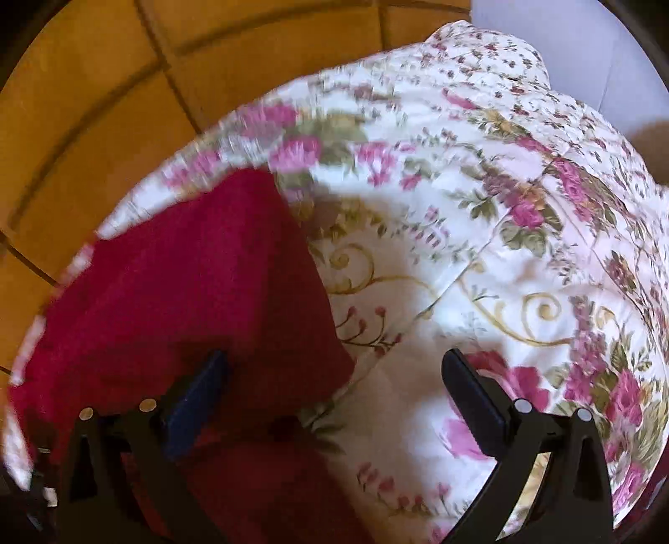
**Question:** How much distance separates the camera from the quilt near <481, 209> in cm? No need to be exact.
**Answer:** 16

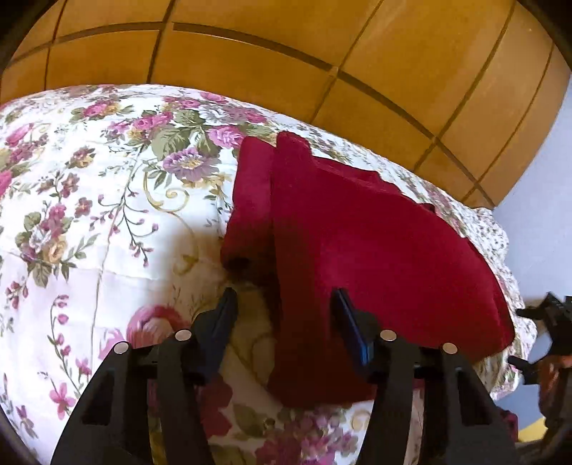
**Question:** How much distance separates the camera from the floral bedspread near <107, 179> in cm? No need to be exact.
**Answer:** 13

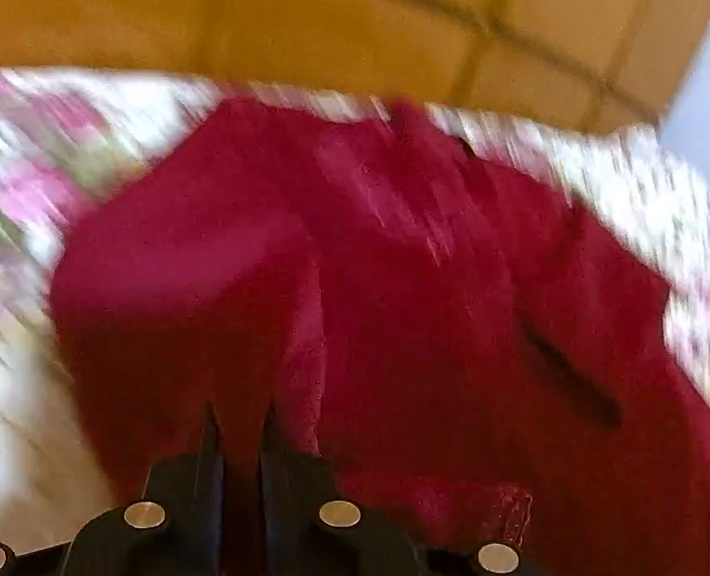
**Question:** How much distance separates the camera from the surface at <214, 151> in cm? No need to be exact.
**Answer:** 29

